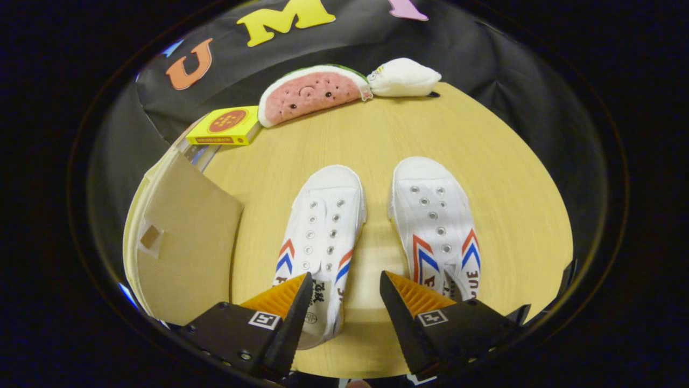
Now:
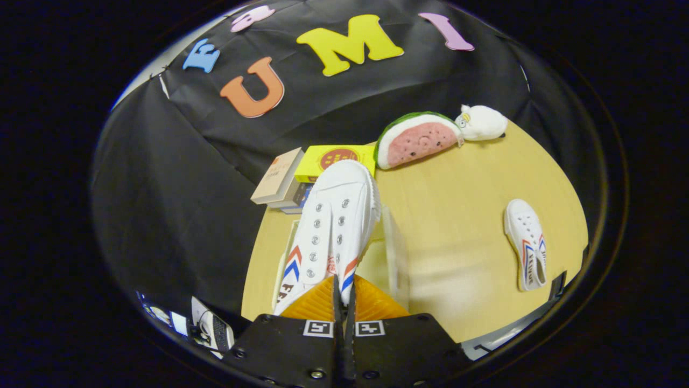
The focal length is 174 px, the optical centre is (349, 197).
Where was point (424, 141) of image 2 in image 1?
[308, 91]
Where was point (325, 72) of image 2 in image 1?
[249, 43]
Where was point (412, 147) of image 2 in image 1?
[291, 98]
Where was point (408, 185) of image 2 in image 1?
[278, 143]
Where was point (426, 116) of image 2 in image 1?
[319, 67]
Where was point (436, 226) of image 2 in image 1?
[276, 192]
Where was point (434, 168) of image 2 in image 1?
[317, 124]
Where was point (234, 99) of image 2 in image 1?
[173, 76]
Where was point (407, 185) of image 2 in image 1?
[276, 143]
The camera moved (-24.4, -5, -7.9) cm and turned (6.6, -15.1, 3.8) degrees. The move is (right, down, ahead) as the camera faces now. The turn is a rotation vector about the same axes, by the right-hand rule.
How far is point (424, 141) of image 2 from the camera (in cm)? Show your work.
Same point in image 1: (308, 91)
Lens distortion: too large to triangulate
Depth by eye: about 45.3 cm
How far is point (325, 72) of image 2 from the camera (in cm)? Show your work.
Same point in image 1: (249, 43)
Lens distortion: too large to triangulate
Depth by eye: about 52.4 cm
